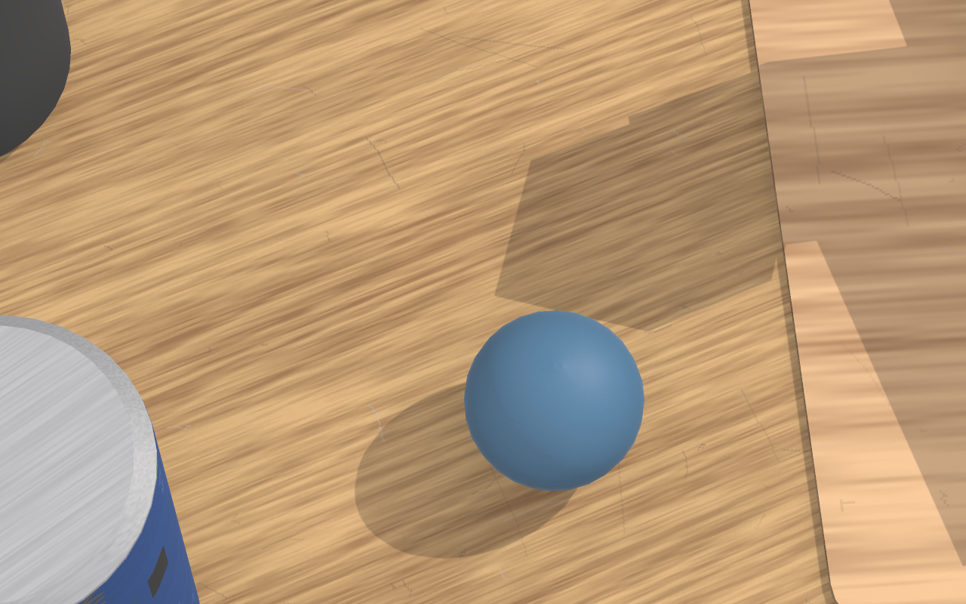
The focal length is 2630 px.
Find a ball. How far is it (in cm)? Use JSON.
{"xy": [554, 400], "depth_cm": 60.3}
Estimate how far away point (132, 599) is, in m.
0.525
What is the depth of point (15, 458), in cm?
50.9
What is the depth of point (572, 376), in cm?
60.4
